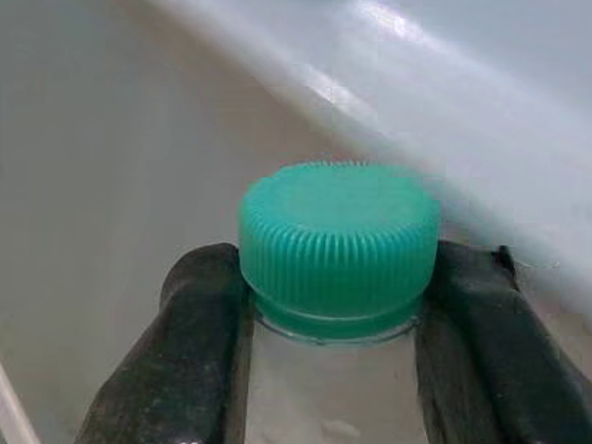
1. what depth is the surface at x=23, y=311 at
0.302 metres
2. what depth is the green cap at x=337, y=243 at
0.075 metres
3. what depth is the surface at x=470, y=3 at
0.157 metres
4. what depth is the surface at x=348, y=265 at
0.075 metres
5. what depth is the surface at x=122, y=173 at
0.280 metres
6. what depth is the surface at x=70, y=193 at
0.275 metres
